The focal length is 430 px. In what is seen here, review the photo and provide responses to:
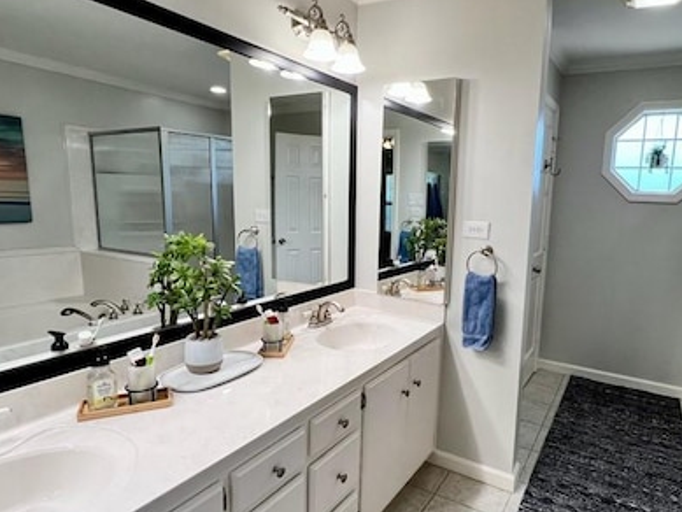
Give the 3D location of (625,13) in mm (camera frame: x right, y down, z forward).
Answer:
(1578, -1336, 2197)

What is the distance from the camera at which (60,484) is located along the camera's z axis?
1147 mm

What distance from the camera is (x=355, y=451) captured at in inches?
63.4

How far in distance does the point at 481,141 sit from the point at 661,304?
2180mm

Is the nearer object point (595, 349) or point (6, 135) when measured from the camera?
point (6, 135)

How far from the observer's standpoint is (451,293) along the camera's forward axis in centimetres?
217

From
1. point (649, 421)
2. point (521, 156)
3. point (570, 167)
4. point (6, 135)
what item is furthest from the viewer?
point (570, 167)

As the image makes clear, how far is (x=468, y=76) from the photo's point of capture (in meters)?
2.00

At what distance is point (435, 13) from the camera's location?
6.79ft

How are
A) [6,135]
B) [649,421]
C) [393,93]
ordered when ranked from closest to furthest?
[6,135] < [393,93] < [649,421]

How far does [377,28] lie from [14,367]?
2087mm

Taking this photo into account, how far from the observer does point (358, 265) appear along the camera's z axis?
2.47m

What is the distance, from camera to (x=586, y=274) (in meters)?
3.23

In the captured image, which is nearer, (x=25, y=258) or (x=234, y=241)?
(x=25, y=258)

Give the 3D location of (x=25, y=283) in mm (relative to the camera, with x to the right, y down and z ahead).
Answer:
(-876, 79, 1339)

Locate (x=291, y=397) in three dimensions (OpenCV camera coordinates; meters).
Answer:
(-0.14, 0.45, 1.39)

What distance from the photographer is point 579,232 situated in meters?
3.23

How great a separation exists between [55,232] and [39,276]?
0.13m

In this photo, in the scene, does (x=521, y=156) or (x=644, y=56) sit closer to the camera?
(x=521, y=156)

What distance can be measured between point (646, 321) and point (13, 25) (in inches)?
150

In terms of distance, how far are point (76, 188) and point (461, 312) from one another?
5.49ft

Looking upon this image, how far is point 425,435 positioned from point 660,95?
113 inches

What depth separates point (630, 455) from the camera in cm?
232
